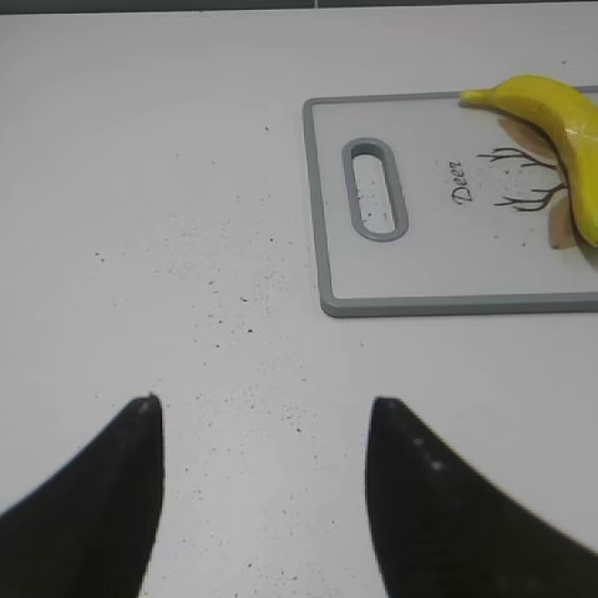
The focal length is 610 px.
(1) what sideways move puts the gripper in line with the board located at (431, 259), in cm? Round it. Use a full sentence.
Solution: To line the gripper up with the board located at (431, 259), it needs to move 12 cm to the right.
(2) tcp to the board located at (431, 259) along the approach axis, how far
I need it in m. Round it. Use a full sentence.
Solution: Along the gripper's pointing direction, the board located at (431, 259) lies ahead of the fingertips by 0.30 m.
